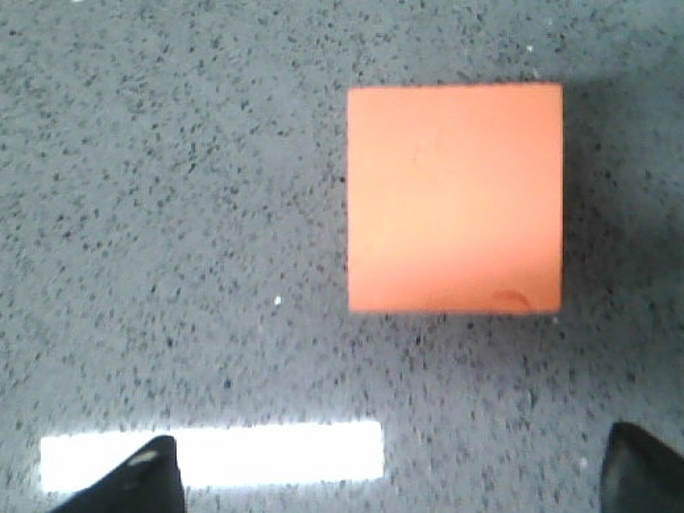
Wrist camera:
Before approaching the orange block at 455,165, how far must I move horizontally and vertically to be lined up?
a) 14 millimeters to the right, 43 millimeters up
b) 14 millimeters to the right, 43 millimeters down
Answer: a) 14 millimeters to the right, 43 millimeters up
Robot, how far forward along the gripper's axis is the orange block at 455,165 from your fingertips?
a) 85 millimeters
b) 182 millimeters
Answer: a) 85 millimeters
